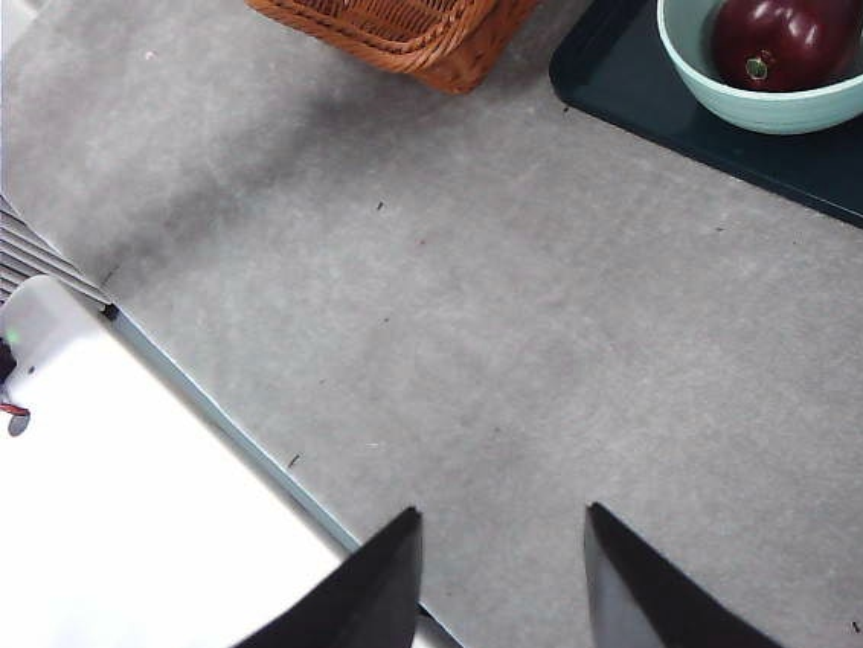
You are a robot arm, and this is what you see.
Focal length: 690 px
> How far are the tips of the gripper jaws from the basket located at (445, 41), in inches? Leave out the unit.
11.9
